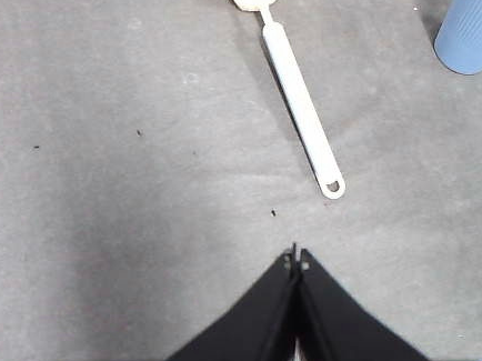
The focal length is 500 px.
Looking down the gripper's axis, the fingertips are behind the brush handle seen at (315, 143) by 27.0 cm.
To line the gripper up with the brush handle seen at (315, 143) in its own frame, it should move 1.6 cm to the right and 5.5 cm down.
